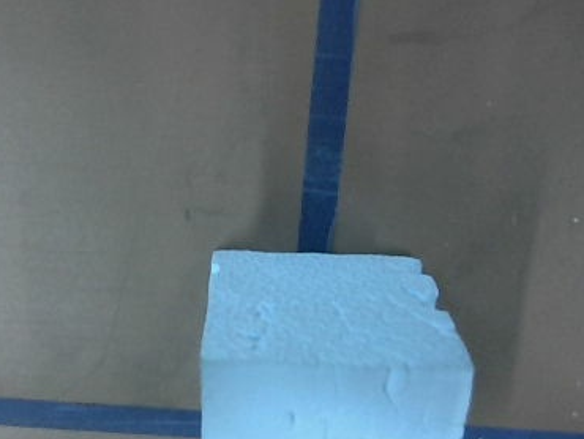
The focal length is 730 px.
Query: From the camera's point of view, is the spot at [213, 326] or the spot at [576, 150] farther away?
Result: The spot at [576, 150]
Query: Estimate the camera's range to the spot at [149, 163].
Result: About 19.9 cm
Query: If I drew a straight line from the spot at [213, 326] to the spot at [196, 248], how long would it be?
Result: About 4.4 cm
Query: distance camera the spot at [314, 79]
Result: About 19.4 cm
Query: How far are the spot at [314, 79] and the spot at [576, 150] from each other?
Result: About 7.4 cm
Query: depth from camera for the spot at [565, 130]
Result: About 20.2 cm
